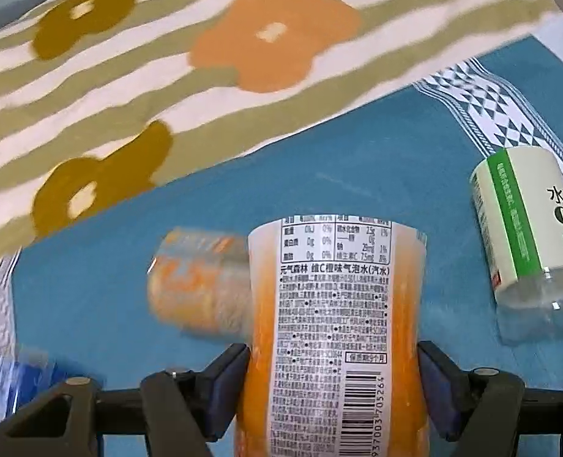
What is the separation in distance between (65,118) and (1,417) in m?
0.61

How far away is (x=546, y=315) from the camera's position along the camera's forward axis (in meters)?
0.24

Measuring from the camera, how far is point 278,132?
602 mm

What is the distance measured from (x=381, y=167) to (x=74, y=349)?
25.7cm

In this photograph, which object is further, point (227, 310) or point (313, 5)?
point (313, 5)

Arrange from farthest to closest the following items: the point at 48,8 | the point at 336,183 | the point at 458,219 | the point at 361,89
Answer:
1. the point at 48,8
2. the point at 361,89
3. the point at 336,183
4. the point at 458,219

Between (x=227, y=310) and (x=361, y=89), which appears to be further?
(x=361, y=89)

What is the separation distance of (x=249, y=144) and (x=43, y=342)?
1.247 feet

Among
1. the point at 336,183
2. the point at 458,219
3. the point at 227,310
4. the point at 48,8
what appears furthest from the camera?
the point at 48,8

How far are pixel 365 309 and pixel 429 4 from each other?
2.302ft

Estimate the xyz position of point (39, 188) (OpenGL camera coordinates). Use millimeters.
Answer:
(-382, 65, -644)

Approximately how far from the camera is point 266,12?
73.7 centimetres

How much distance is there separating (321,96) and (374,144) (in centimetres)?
31.3

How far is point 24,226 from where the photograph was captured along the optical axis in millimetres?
616

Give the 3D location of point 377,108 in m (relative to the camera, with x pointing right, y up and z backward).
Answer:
(0.077, 0.100, -0.362)

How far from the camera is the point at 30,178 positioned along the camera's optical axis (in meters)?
0.66

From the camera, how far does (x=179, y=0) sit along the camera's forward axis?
0.80 metres

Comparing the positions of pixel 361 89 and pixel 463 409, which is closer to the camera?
pixel 463 409

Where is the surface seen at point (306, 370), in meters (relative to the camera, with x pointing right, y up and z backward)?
(0.006, -0.036, -0.112)

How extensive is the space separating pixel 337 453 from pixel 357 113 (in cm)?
31.0

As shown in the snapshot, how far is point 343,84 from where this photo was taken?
625mm

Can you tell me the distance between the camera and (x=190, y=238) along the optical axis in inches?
10.06

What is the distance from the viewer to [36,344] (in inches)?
11.89
